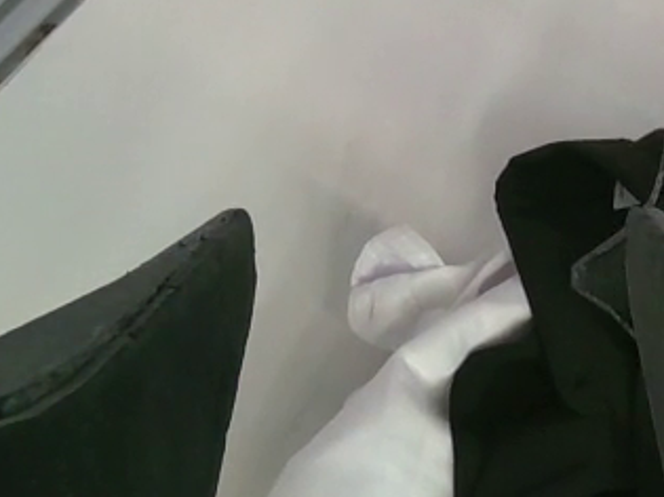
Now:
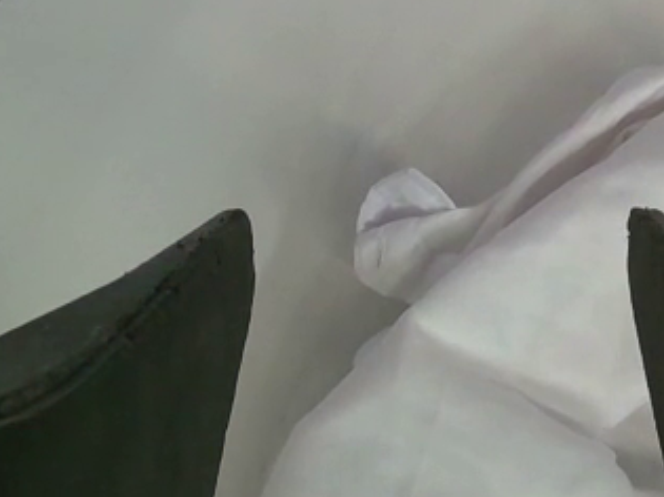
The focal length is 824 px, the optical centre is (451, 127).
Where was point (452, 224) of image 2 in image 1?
[440, 280]
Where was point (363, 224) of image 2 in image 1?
[357, 278]
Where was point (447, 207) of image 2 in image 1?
[437, 265]
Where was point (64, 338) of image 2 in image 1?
on the gripper
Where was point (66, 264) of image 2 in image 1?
hidden
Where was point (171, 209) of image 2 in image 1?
hidden
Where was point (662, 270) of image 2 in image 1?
on the gripper
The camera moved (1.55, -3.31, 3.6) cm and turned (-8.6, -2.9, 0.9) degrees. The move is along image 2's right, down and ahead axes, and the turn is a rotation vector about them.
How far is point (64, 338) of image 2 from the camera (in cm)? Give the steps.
In image 1: it moves with the camera, so can't triangulate
Depth by eye ≈ 8.7 cm
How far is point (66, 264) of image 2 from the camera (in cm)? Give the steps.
In image 1: hidden, so can't triangulate
Depth by eye ≈ 37.5 cm
